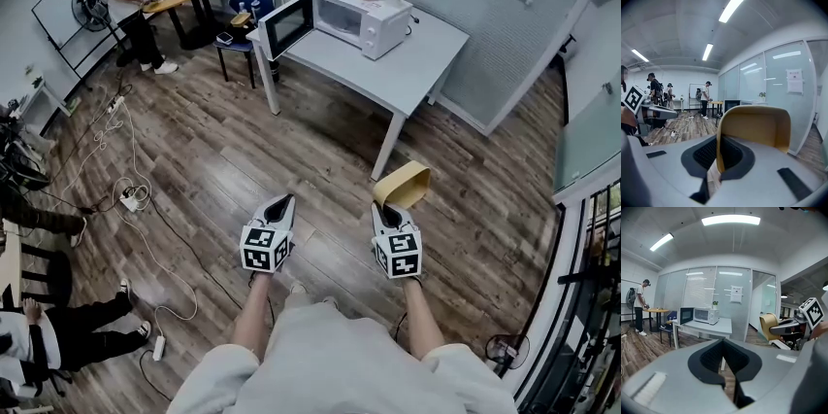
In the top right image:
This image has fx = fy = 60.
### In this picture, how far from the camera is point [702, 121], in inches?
90.5

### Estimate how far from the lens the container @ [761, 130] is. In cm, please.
13.5

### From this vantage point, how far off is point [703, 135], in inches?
58.6

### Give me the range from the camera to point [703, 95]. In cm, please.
244.3

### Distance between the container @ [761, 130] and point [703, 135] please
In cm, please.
170.3

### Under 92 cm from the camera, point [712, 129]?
No

